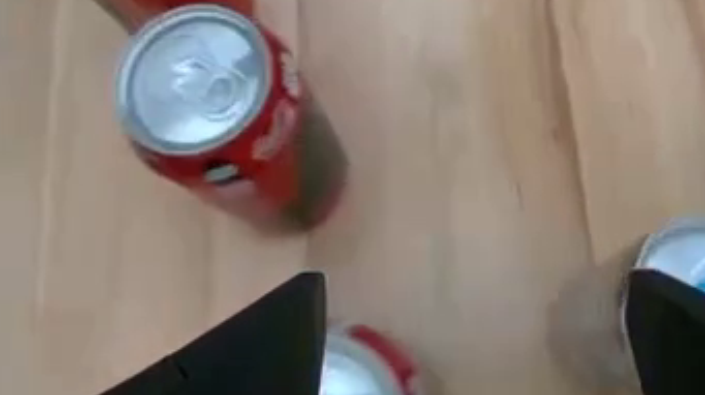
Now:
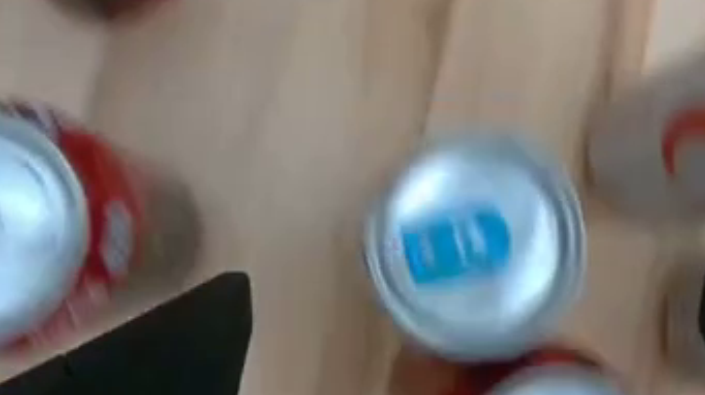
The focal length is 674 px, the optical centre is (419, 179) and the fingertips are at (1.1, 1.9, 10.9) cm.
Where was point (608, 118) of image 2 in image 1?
out of view
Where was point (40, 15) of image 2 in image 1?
[250, 243]
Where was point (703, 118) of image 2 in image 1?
out of view
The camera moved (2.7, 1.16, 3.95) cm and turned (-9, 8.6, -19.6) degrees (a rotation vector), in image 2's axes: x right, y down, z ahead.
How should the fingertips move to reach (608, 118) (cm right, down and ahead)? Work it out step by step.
In image 1: out of view, so can't triangulate
Depth ≈ 28.0 cm
Right of the camera = (x - centre x) * depth / focal length = (608 - 419) * 28.0 / 674 = 7.9 cm
Down from the camera = (y - centre y) * depth / focal length = (118 - 179) * 28.0 / 674 = -2.5 cm
Offset = (right, down, depth) - fingertips = (7.9, -2.5, 28.0) - (1.1, 1.9, 10.9) = (6.8, -4.4, 17.1) cm
If I closed now, would that point be between the fingertips? no
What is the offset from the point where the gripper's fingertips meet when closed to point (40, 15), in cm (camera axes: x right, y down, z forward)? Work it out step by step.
In image 1: (250, 243)
Lens distortion: small
Corrected for the turn = (250, 243) rotated by (9, -8.6, 19.6) degrees = (144, 58)
Shift in x = 144 - 40 = 104 px
Pixels from centre = 144 - 419 = -275 px
Depth = (focal length * move right - pixels from centre * move ahead) / shift = (674 * 2.7 - (-275) * 3.95) / 104 = (1819.8 - (-1086.25)) / 104 = 2906.05 / 104 = 27.9 cm
Right of the camera ≈ -15.8 cm
Down from the camera ≈ -6.9 cm
Offset = (right, down, depth) - fingertips = (-15.8, -6.9, 27.9) - (1.1, 1.9, 10.9) = (-16.9, -8.8, 17.0) cm
If I closed now, would that point be between the fingertips? no
